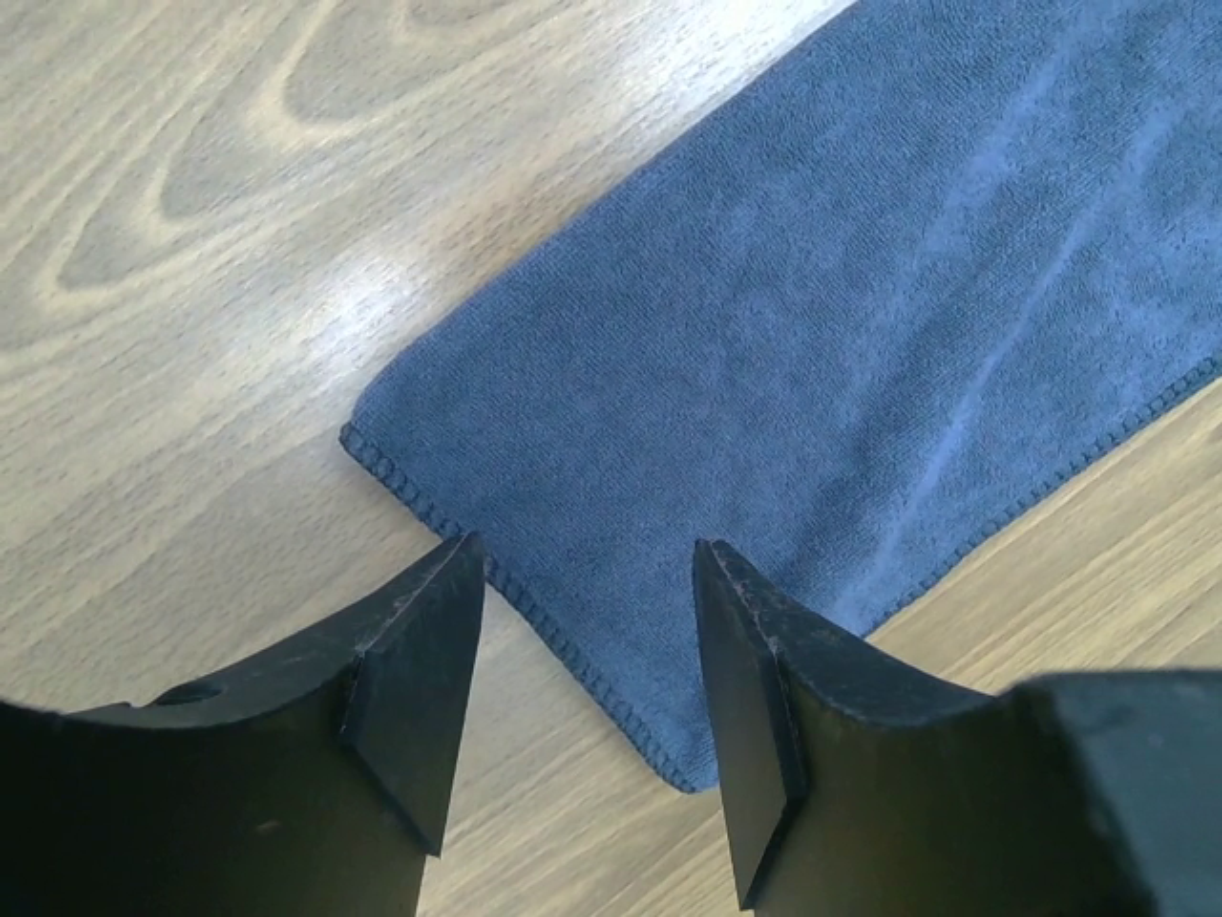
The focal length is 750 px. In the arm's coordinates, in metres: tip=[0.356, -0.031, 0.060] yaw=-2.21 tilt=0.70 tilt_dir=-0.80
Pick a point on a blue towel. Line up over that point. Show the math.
Blue towel: pixel (919, 276)
Spot straight below the gripper: (571, 499)
Error right in the picture ≈ 0.090 m
Error up in the picture ≈ 0.055 m
Picture right, in the arm's axes = (cos(yaw), sin(yaw)) = (cos(-2.21), sin(-2.21)) = (-0.597, -0.803)
Picture up, in the arm's axes = (-sin(yaw), cos(yaw)) = (0.803, -0.597)
Move = error right × picture right + error up × picture up = 0.090 × (-0.597, -0.803) + 0.055 × (0.803, -0.597) = (-0.010, -0.105) m
New position = tip + move = (0.356, -0.031) + (-0.010, -0.105) = (0.346, -0.136) m
Distance to move = √((-0.010)² + (-0.105)²) = 0.105 m
Already lined up (within 0.02 m)? 0.105 ≥ 0.02, so no
